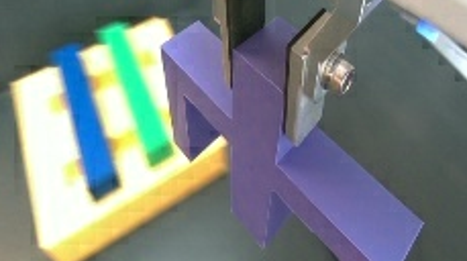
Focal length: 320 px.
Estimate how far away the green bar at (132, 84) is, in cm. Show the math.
Real size ≈ 19.9 cm
Edge pixels: (111, 26), (161, 164)
Size in the image = √((161 − 111)² + (164 − 26)²) = 147 px
Distance = focal length × real size / size in the image = 320 × 19.9 / 147 = 43.3 cm
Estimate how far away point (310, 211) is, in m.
0.149
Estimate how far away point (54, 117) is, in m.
0.438
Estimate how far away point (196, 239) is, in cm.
42.0
